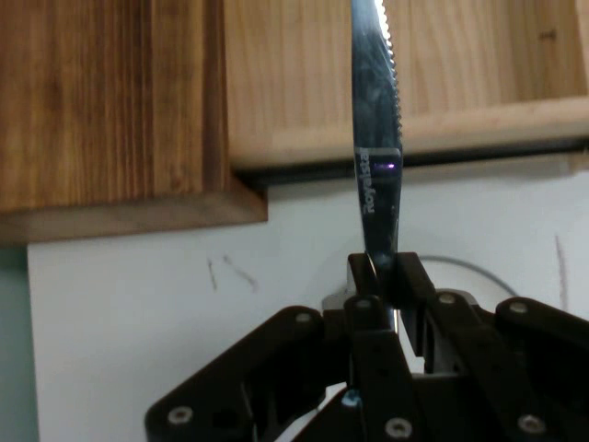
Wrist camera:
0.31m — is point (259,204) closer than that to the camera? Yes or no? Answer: no
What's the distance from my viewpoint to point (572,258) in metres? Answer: 0.453
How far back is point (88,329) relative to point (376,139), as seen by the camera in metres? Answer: 0.324
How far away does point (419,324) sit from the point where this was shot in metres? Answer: 0.159
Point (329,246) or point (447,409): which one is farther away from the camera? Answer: point (329,246)
